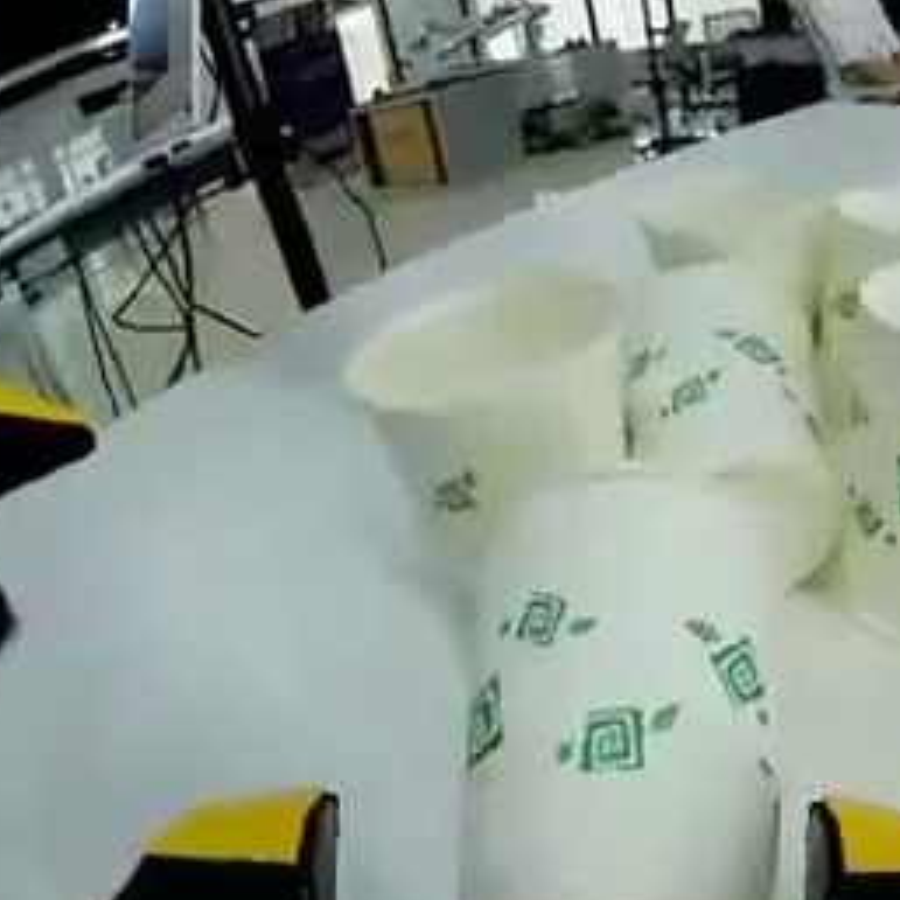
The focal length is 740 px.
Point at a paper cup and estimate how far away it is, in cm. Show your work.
Location: (534, 421)
Opposite edges: (394, 461), (622, 330)
Apparent span = √((622 − 394)² + (461 − 330)²) = 263 px
True span ≈ 6.2 cm
Distance from the camera = focal length × true span / apparent span = 740 × 6.2 / 263 = 17.4 cm
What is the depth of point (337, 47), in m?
4.96
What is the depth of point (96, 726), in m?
0.20
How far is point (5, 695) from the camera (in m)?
0.22
